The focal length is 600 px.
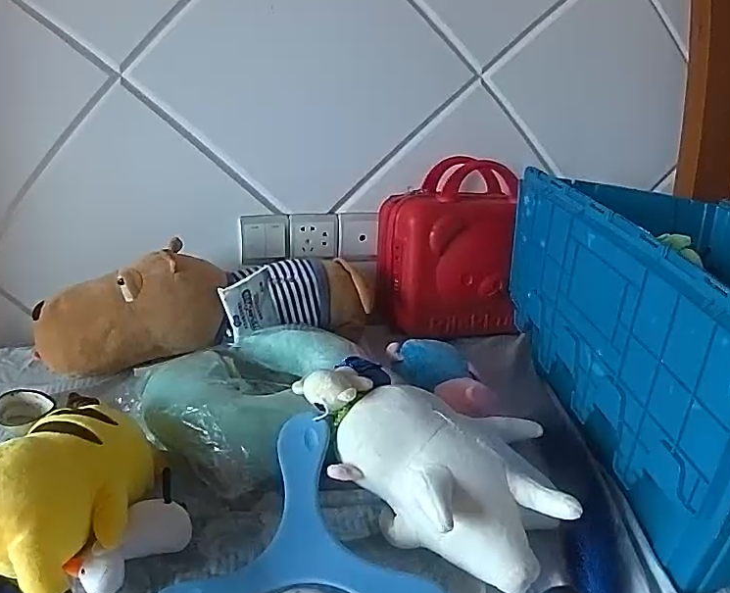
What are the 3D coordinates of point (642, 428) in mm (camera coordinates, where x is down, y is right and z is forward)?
(117, 278, 542)

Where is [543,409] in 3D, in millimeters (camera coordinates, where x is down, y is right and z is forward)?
(149, 254, 816)

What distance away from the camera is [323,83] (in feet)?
3.12

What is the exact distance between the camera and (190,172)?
95.2 cm

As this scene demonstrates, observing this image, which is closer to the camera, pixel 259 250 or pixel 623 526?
pixel 623 526

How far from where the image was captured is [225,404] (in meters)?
0.61

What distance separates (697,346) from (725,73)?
0.82 metres

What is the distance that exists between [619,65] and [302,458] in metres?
0.96

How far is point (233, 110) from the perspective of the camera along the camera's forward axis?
93.2 cm

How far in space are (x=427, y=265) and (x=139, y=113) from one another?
51.5 cm

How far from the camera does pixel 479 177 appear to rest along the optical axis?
40.35 inches

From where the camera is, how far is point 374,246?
3.493 ft

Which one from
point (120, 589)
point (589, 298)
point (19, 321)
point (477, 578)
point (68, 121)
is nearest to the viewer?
point (120, 589)

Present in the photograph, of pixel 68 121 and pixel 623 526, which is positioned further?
pixel 68 121

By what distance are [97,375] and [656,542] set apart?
772 mm

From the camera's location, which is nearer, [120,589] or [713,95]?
[120,589]

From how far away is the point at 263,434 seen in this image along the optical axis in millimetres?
593

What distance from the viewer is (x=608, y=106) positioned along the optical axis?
1.07m

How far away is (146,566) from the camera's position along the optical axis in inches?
19.94

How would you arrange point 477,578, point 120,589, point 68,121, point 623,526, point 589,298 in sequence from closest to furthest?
1. point 120,589
2. point 477,578
3. point 623,526
4. point 589,298
5. point 68,121

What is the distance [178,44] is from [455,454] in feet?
2.42

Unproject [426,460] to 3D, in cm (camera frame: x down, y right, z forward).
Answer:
(14.9, 5.9, 54.2)

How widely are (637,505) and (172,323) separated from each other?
2.087ft
